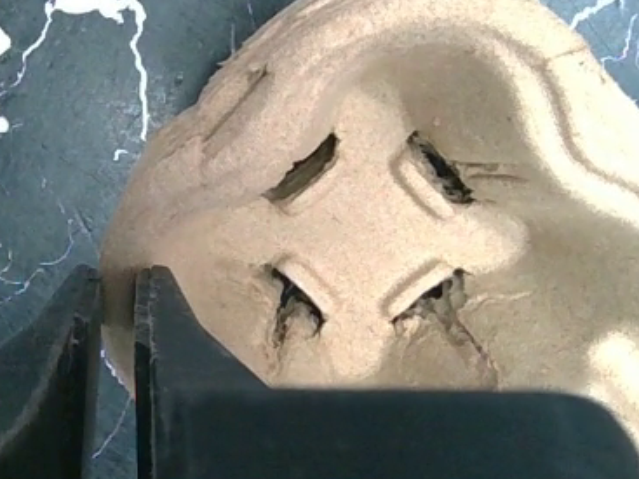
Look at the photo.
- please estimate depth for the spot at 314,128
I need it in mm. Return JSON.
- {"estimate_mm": 148}
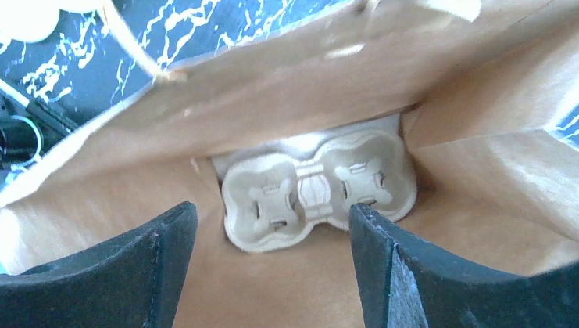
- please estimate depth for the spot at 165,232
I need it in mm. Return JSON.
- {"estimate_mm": 110}
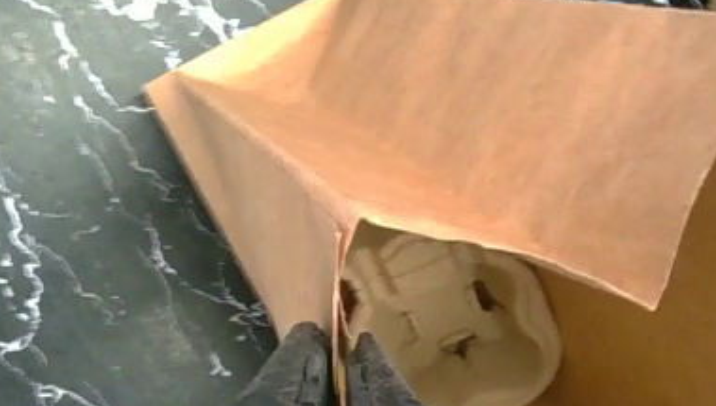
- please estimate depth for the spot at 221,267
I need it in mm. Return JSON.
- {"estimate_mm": 442}
